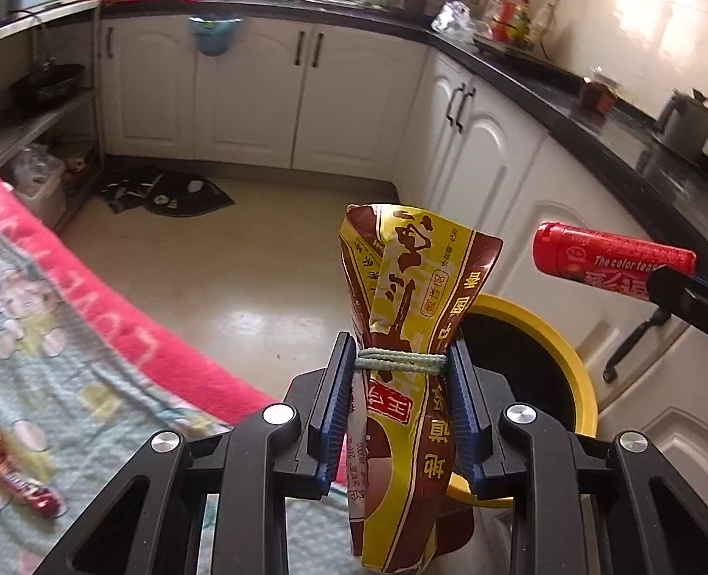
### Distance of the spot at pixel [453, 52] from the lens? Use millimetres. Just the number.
850

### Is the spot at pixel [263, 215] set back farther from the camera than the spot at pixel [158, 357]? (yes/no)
Yes

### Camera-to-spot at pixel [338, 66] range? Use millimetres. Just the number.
1143

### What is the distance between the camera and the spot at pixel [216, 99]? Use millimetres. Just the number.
1193

